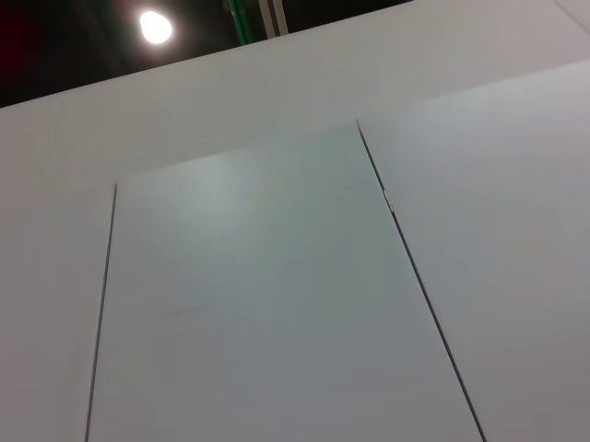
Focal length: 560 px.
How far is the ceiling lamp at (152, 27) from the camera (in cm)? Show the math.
Physical size ≈ 14.9 cm
Edge pixels: (142, 33), (168, 20)
Size in pixels = sqrt((168 - 142)^2 + (33 - 20)^2) = 29 px
Distance from the camera = focal length * physical size / size in pixels = 560 * 14.9 / 29 = 287.7 cm
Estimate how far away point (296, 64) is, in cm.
108.3
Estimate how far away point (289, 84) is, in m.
1.038
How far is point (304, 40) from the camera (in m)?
1.147
